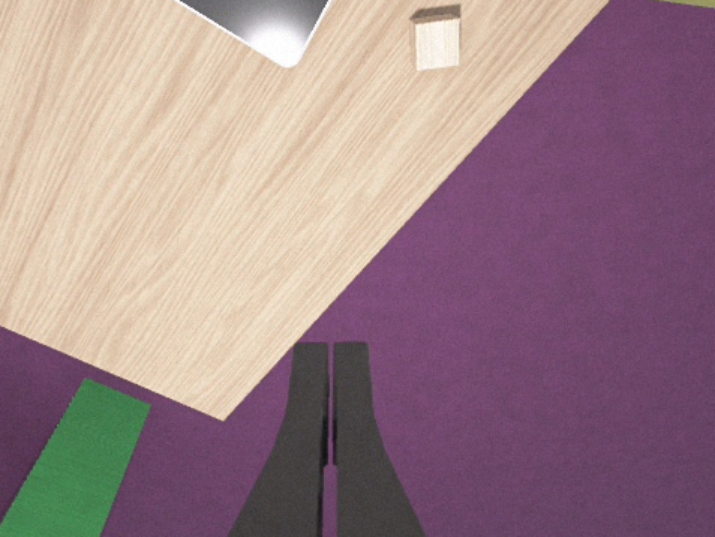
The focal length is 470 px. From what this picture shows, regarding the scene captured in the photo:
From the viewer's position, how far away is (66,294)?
44.6cm

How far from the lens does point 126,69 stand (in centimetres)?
33.6

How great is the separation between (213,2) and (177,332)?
1.020 feet

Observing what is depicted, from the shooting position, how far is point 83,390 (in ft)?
4.748

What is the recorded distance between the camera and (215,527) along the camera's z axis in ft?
6.575

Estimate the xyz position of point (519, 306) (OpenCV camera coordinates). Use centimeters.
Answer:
(47.3, 11.0, 141.2)

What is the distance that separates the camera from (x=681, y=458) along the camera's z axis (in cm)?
187.6

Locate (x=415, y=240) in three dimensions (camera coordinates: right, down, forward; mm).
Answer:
(154, -76, 1265)

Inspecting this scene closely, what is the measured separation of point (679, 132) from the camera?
3.723ft

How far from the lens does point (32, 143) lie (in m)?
0.362

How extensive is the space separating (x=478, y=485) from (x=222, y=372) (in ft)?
5.578

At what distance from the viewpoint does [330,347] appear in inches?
57.68

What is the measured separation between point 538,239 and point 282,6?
1.113 metres

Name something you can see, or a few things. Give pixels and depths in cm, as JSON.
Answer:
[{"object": "block", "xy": [433, 41], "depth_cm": 31.1}]
